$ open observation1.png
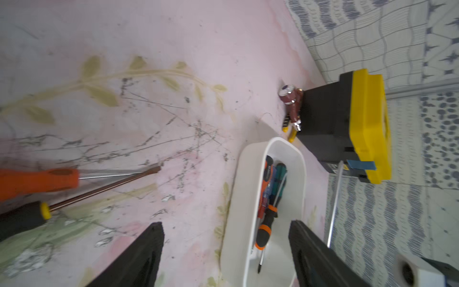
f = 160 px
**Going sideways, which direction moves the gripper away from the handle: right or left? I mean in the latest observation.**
right

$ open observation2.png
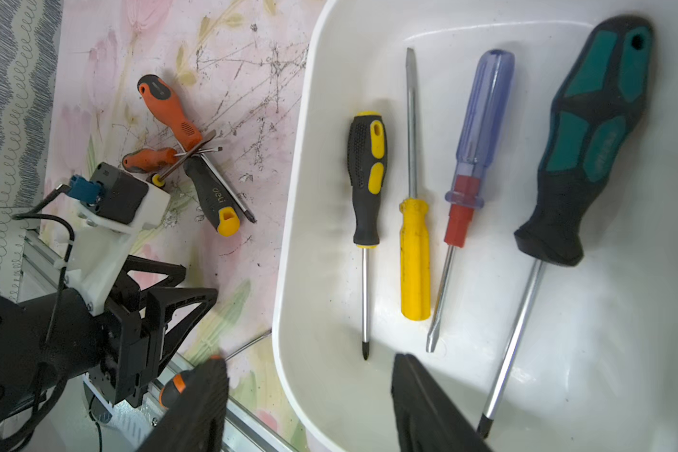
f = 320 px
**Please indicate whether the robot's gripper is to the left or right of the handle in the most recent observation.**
left

